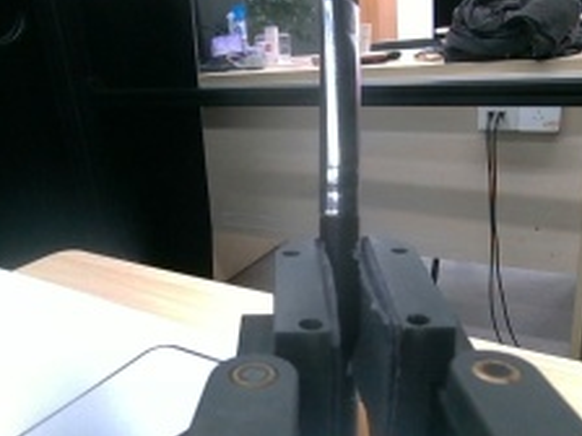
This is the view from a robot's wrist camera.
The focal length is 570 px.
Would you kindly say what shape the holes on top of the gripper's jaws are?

Round

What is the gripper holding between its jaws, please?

A shiny dark rod

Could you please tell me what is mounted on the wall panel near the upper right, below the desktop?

A white power socket

does the point located at (336, 97) exceed 20 cm in distance from the camera

no

Checking: how far is pixel (513, 188) from my camera right now? Tell me briefly.

Roughly 134.2 cm from the viewpoint.

